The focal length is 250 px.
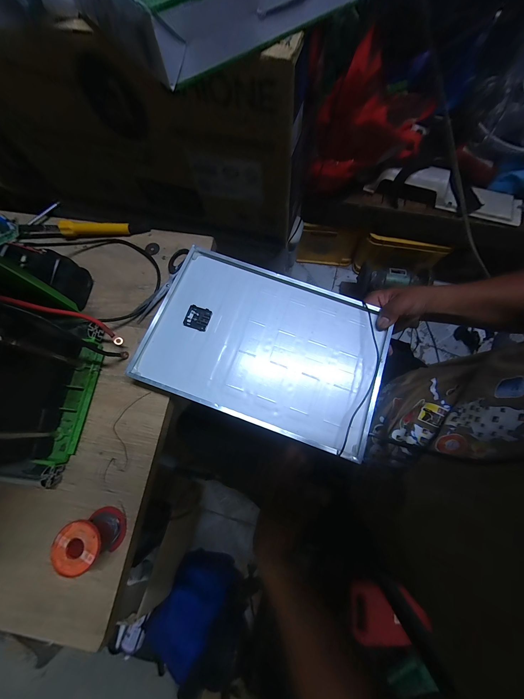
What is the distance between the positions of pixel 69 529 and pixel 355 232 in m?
1.213

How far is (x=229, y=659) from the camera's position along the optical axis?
2.582 ft

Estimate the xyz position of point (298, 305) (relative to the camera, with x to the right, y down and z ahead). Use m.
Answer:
(0.060, -0.069, 0.397)

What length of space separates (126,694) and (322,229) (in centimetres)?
166.9

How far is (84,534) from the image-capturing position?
289 mm

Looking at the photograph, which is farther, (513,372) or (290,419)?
(290,419)

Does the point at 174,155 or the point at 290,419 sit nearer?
the point at 290,419

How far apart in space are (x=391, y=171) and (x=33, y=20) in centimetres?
91.4

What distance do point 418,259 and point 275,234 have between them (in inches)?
31.48

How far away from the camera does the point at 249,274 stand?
41.7 centimetres

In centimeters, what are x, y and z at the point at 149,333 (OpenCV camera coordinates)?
(-16.9, -2.4, 38.3)

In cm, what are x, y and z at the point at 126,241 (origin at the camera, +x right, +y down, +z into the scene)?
(-24.7, -19.7, 46.9)

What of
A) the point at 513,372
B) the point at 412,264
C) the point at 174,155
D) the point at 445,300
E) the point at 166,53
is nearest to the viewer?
the point at 513,372

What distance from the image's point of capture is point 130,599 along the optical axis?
2.709ft

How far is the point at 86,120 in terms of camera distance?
0.489 m

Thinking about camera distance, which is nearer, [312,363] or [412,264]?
[312,363]

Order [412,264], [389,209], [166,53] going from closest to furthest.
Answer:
[166,53] → [389,209] → [412,264]

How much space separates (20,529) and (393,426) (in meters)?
0.519

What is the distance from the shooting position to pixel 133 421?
14.78 inches

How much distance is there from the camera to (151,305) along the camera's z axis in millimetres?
428

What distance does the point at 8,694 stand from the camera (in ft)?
2.179

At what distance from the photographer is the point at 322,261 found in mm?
1260

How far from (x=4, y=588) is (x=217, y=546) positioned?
2.599 feet
